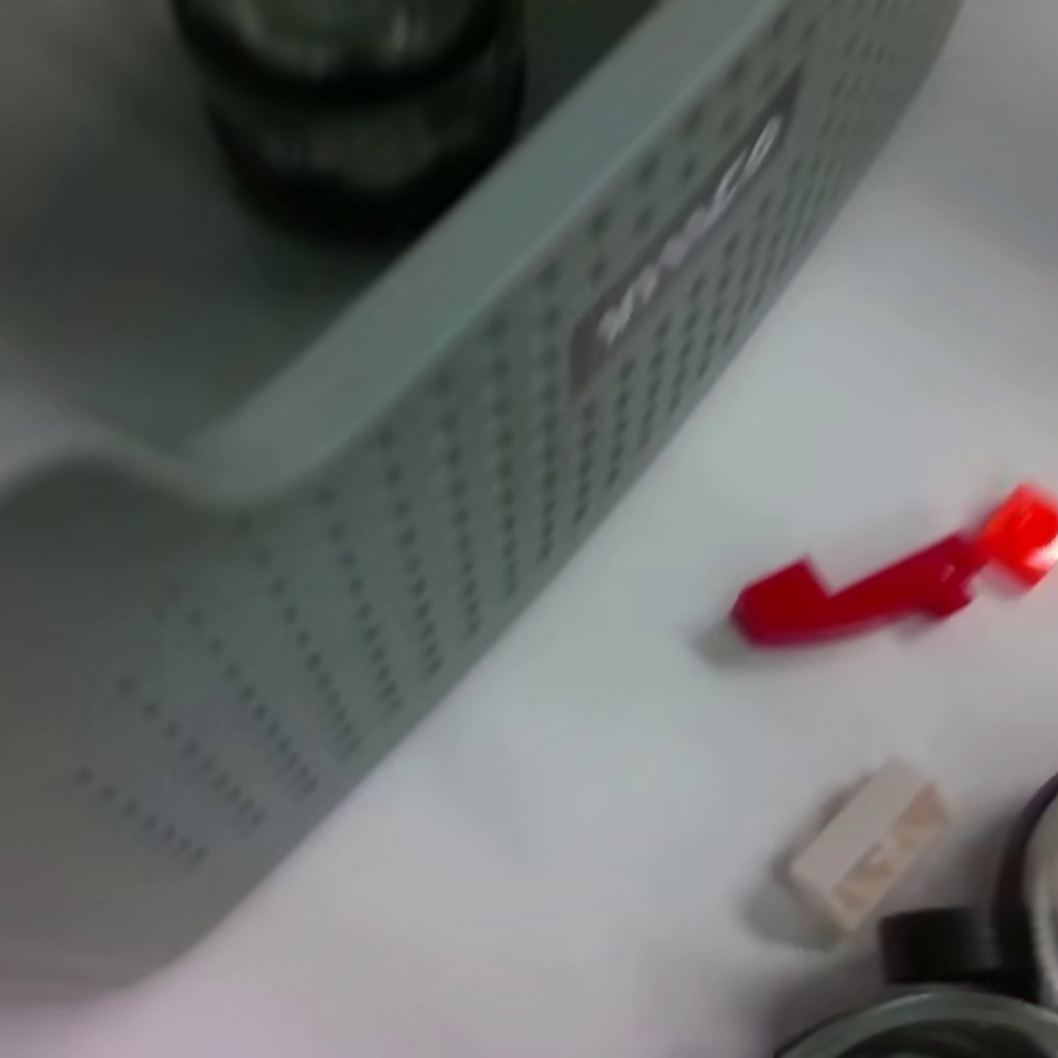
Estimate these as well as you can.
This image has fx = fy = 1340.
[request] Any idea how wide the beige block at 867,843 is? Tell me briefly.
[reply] For the beige block at 867,843, the width is 1.7 cm.
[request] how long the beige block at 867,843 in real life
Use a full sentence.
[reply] In the real world, the longest dimension of the beige block at 867,843 is about 3.4 cm.
